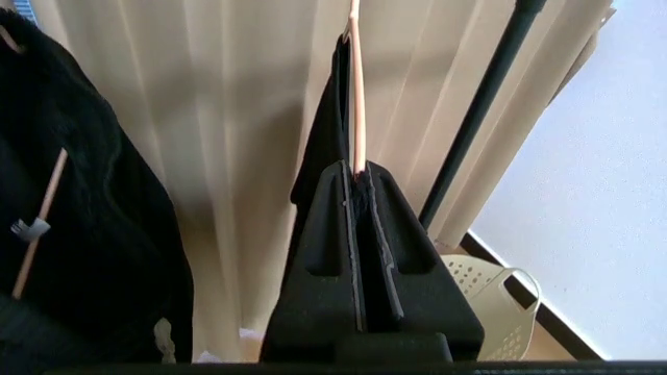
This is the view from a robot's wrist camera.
Input: Range to point (441, 240)? I need it in m. No need to be exact. Reply in plain English.
Output: Point (441, 240) is at a depth of 1.47m.
Input: Range to point (502, 210)? I need it in m. No need to be exact. Reply in plain English.
Output: Point (502, 210) is at a depth of 1.35m.
Input: Range to point (450, 214)? I need it in m. No need to be exact. Reply in plain English.
Output: Point (450, 214) is at a depth of 1.39m.
Input: Range to point (423, 158)? I need it in m. No need to be exact. Reply in plain English.
Output: Point (423, 158) is at a depth of 0.87m.
